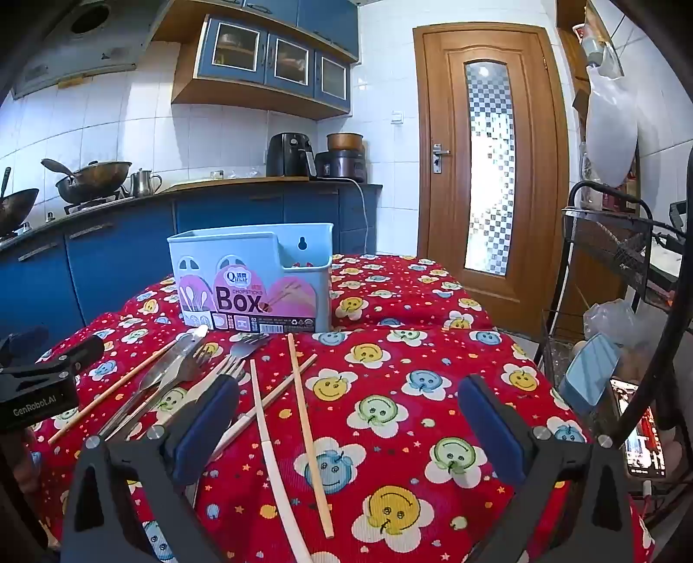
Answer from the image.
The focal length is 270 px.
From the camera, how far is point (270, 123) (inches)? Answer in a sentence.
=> From where the picture was taken, point (270, 123) is about 52.9 in away.
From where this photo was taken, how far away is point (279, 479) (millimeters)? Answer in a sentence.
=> Point (279, 479) has a depth from the camera of 113 mm.
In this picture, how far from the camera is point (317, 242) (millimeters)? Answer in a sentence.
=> From the viewpoint of this photo, point (317, 242) is 299 mm away.
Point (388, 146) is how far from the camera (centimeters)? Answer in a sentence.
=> Point (388, 146) appears at a camera distance of 144.3 cm.
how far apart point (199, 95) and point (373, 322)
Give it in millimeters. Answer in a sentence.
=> Point (199, 95) and point (373, 322) are 1381 mm apart.
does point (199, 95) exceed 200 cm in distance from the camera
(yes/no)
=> No
